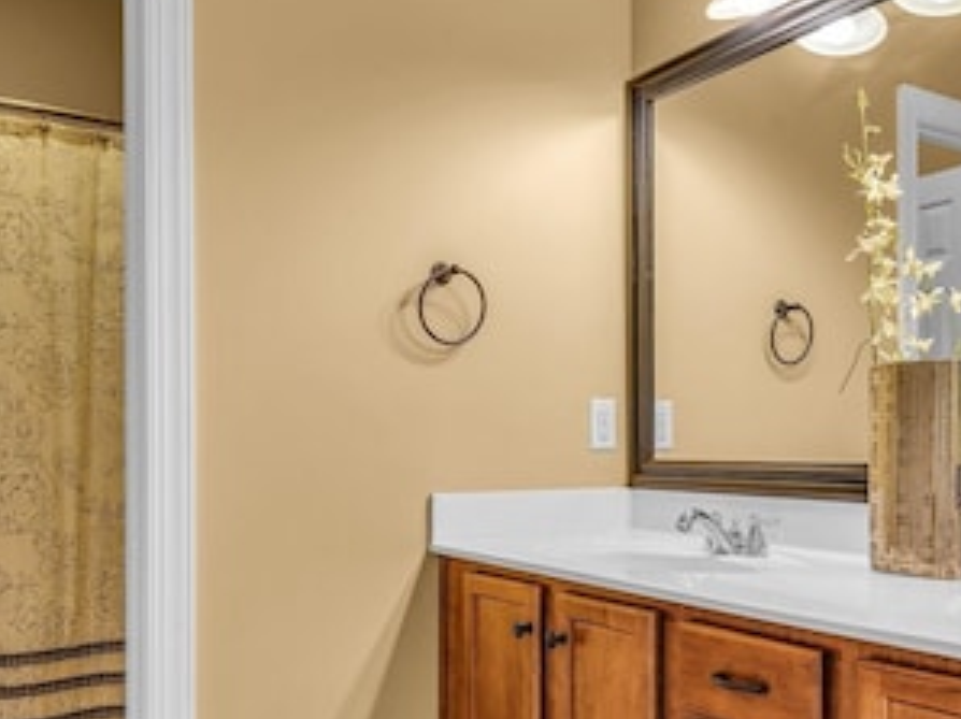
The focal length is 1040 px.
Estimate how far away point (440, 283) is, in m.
2.135
